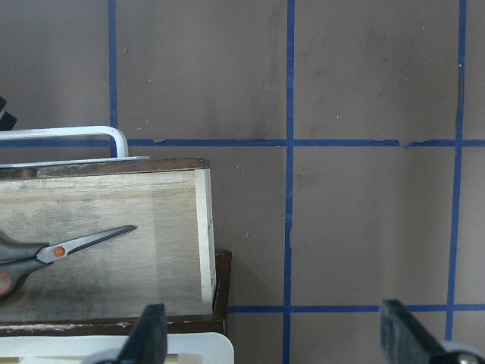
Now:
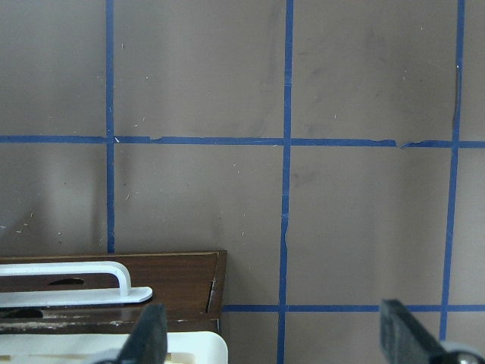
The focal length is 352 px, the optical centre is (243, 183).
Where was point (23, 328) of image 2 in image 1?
[31, 330]
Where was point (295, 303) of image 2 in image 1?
[300, 304]
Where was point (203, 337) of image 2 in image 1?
[209, 338]
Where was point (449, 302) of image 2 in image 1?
[455, 302]
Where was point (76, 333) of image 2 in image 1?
[83, 334]
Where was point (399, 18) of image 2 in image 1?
[401, 18]
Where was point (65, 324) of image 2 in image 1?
[72, 326]
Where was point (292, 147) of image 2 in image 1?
[295, 148]
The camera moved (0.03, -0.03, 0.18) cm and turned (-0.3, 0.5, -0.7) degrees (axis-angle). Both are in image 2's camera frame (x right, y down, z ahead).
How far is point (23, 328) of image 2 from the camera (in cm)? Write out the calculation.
In image 1: (31, 330)
Lens distortion: small
With the camera's turn undone = (31, 330) rotated by (0.3, -0.5, 0.7) degrees = (25, 326)
Disparity in x = 25 − 23 = 2 px, too small to triangulate
Depth ≈ 28.5 cm
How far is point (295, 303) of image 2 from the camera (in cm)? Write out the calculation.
In image 1: (300, 304)
Lens distortion: small
With the camera's turn undone = (300, 304) rotated by (0.3, -0.5, 0.7) degrees = (295, 302)
Disparity in y = 302 − 303 = -1 px, too small to triangulate
Depth ≈ 50.7 cm
